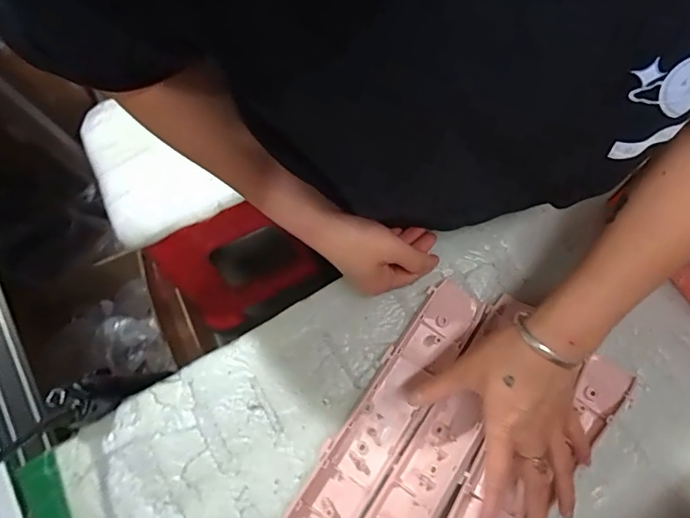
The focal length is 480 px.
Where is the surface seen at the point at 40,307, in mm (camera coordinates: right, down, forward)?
(-650, 103, 1137)

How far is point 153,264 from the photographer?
42.20 inches

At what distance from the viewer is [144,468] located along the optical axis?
0.443 m

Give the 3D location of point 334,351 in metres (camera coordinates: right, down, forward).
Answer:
(-0.007, 0.087, 0.460)

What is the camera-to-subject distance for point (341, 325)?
465 millimetres

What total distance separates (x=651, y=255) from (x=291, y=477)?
34.2cm

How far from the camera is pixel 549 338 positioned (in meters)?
0.321

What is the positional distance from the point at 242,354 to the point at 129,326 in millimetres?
540

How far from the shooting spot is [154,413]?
45.8 centimetres

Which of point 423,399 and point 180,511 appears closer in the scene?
point 423,399

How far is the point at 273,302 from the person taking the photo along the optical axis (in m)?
1.190

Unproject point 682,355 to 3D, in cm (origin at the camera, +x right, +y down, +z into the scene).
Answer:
(32.6, 9.3, 43.2)

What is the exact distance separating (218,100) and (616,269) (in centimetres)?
30.3

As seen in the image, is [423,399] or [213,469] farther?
[213,469]

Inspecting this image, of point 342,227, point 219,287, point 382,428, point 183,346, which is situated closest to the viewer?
point 342,227

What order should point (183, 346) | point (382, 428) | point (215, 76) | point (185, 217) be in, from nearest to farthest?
point (215, 76)
point (382, 428)
point (185, 217)
point (183, 346)

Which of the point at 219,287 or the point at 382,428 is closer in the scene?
the point at 382,428

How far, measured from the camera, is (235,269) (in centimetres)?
112.8

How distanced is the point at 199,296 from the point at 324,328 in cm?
77.0

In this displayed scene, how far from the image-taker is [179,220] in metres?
0.809

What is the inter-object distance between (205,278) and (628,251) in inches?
38.09

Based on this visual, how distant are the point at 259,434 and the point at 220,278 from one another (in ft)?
2.405

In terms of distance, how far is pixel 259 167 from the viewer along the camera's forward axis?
14.64 inches
